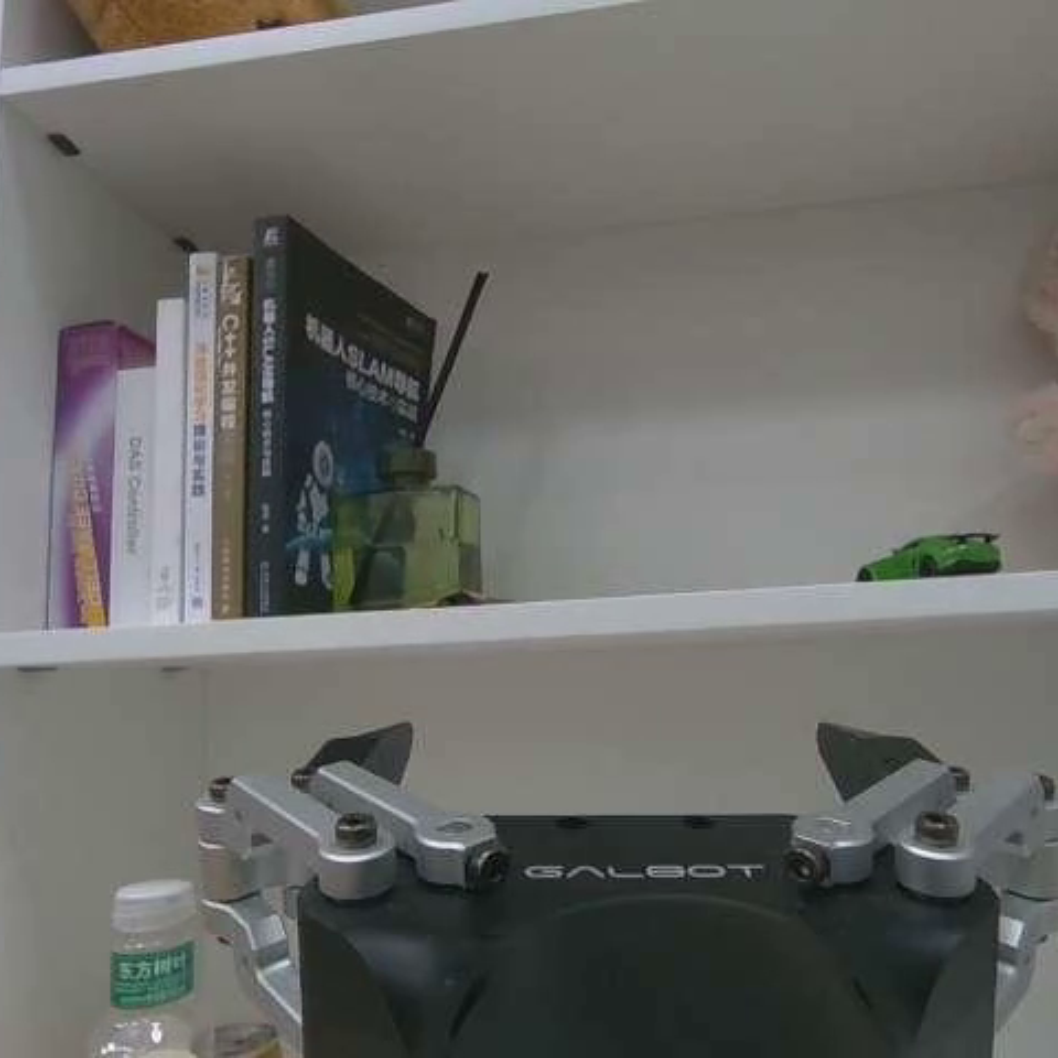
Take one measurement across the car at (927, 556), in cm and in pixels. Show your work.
Real size ≈ 6.4 cm
Edge pixels: (874, 560), (1002, 551)
Size in pixels = √((1002 - 874)² + (560 - 551)²) = 128 px
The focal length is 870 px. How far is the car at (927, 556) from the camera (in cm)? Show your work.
Distance = focal length · real size / size in pixels = 870 · 6.4 / 128 = 43.5 cm
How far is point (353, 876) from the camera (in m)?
0.121
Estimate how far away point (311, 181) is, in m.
0.627
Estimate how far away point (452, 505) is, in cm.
55.6
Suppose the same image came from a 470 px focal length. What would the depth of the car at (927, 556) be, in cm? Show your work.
Distance = focal length · real size / size in pixels = 470 · 6.4 / 128 = 23.5 cm
